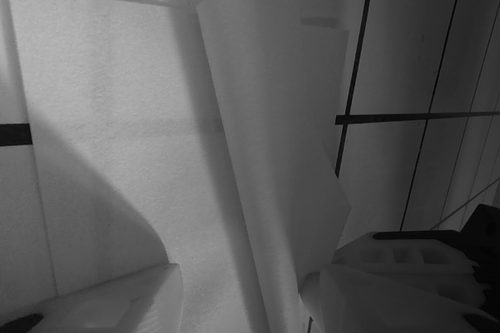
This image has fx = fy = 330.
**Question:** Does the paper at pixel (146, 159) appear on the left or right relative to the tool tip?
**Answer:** left

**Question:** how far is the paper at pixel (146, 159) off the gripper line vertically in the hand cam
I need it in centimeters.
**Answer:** up by 3.8 centimeters

